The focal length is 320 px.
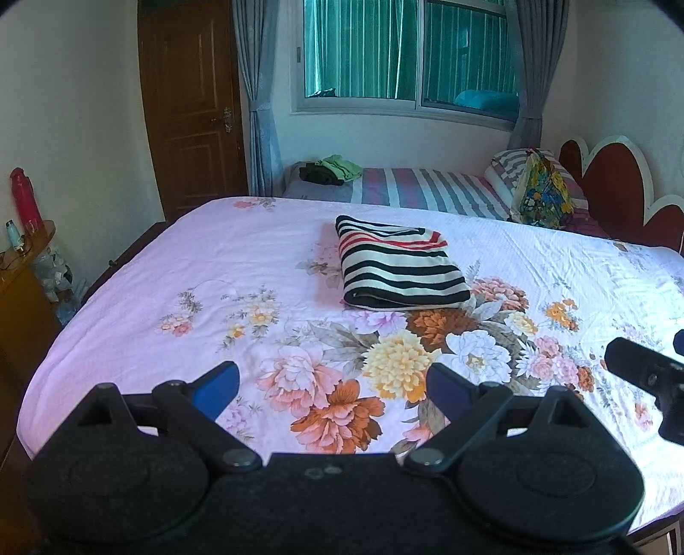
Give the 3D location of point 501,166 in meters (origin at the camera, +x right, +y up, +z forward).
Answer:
(1.069, 0.806, 1.718)

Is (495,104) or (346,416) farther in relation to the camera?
(495,104)

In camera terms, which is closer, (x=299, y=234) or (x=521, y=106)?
(x=299, y=234)

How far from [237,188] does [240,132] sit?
429 mm

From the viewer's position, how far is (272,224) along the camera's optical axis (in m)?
0.510

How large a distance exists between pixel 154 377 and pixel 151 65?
101.68 inches

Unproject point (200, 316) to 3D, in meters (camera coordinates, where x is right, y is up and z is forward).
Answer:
(-0.140, -0.026, 0.309)

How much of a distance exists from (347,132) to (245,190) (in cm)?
86.3

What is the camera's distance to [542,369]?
0.311 metres

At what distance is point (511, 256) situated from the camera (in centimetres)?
53.1

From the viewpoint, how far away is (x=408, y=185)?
5.753 ft

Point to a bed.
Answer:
[141, 299]

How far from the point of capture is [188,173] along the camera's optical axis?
2.196 meters

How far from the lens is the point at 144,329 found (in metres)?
0.278

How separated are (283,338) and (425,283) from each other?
181mm

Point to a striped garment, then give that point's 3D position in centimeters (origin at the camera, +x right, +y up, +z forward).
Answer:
(400, 264), at (8.1, 3.3, 38.8)

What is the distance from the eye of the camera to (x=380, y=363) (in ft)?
0.967

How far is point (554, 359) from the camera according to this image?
0.325m
